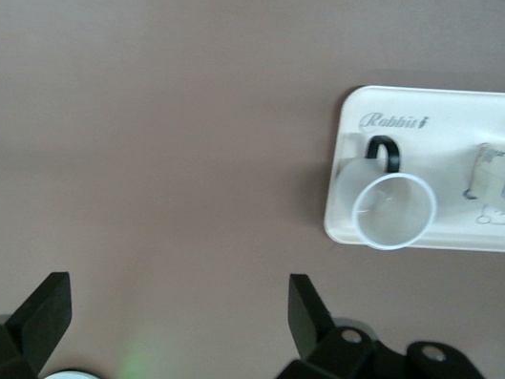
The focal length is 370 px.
If this photo were rotated 90 degrees clockwise, would the cup end up nearer the bottom or top?
1. bottom 2. top
Answer:
1.
If the cup were dragged vertically to the bottom of the photo, would the bottom-left quarter contain it?
1. no 2. yes
Answer:
1.
